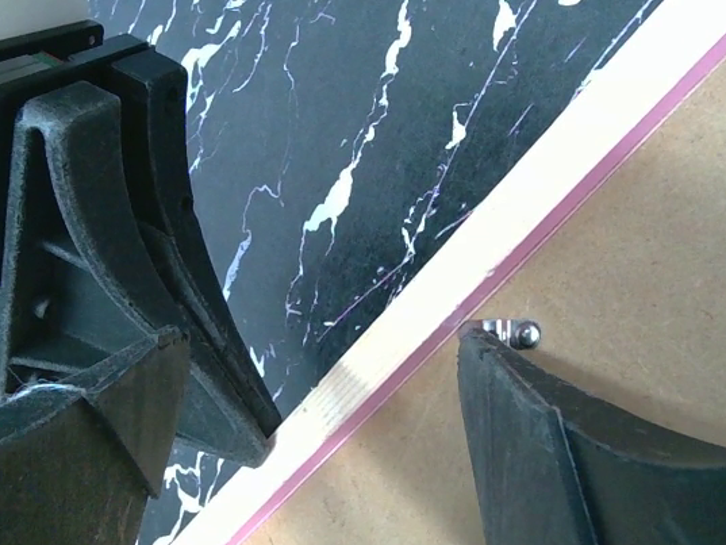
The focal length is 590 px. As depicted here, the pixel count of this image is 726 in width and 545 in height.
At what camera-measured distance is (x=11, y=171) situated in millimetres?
121

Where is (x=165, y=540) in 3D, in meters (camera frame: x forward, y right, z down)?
(0.254, -0.087, 0.117)

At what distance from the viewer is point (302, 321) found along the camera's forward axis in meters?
0.212

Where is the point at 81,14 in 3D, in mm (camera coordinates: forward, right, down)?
(146, -71, -66)

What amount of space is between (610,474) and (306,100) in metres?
0.188

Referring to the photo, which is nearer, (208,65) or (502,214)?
(502,214)

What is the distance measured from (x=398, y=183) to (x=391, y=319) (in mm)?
50

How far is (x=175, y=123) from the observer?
0.514 ft

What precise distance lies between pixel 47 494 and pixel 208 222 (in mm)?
189

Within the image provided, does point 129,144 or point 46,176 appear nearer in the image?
point 46,176

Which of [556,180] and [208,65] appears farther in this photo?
[208,65]

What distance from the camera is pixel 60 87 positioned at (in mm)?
126

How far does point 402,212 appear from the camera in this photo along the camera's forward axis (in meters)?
0.187

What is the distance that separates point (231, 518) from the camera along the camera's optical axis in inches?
7.79

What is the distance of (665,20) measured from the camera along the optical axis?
0.123 metres

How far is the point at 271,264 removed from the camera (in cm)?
22.6

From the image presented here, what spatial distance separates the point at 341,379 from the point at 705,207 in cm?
10.1
